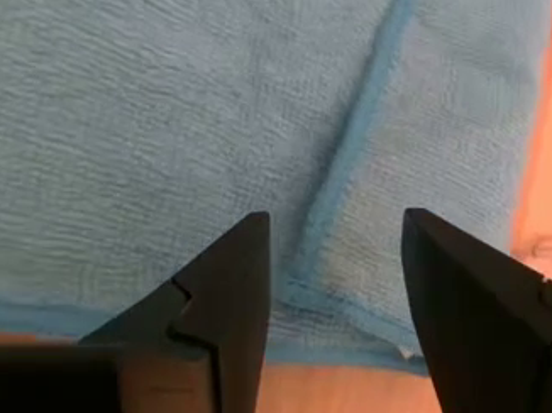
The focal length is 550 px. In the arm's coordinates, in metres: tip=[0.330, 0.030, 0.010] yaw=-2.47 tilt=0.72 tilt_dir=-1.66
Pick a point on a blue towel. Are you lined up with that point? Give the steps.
Blue towel: pixel (107, 36)
Where the gripper would land if lowered straight down: (277, 228)
Offset right in the picture ≈ -0.041 m
Offset up in the picture ≈ 0.039 m
Picture right, in the arm's axes = (cos(yaw), sin(yaw)) = (cos(-2.47), sin(-2.47)) = (-0.783, -0.622)
Picture up, in the arm's axes = (-sin(yaw), cos(yaw)) = (0.622, -0.783)
Move = offset right × picture right + offset up × picture up = -0.041 × (-0.783, -0.622) + 0.039 × (0.622, -0.783) = (0.056, -0.005) m
Goal = tip + move = (0.330, 0.030) + (0.056, -0.005) = (0.386, 0.025) m
Length of the move = √(0.056² + (-0.005)²) = 0.056 m
Lined up (within 0.02 m)? 0.056 ≥ 0.02, so no
